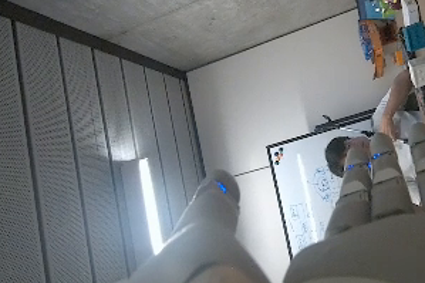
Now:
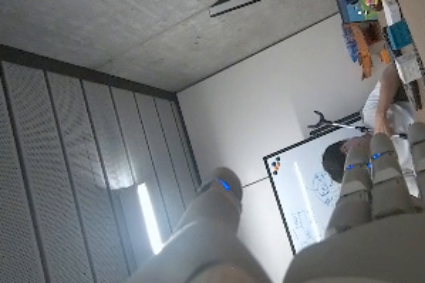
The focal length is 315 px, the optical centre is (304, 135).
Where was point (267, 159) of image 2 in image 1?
[270, 149]
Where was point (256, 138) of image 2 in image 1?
[262, 127]
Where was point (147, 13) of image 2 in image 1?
out of view
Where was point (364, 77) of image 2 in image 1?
[376, 77]
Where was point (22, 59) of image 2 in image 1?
[35, 21]
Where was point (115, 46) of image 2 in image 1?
[129, 18]
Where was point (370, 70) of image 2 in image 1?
[382, 70]
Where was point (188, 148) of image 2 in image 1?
[193, 129]
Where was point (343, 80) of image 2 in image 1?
[353, 77]
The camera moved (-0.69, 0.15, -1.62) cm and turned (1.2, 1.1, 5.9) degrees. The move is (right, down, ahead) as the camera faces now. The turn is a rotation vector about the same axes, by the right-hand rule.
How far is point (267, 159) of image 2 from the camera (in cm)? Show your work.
Match in image 1: (270, 149)
Lens distortion: small
With the camera's turn undone = (270, 149) rotated by (-1.2, -1.1, -5.9) degrees = (266, 159)
Parallax in x = 266 − 267 = -1 px, too small to triangulate
Estimated depth ≈ 213.2 cm
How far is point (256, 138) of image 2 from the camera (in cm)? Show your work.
Match in image 1: (262, 127)
Lens distortion: small
With the camera's turn undone = (262, 127) rotated by (-1.2, -1.1, -5.9) degrees = (256, 138)
Parallax in x = 256 − 256 = 0 px, too small to triangulate
Estimated depth ≈ 249.2 cm
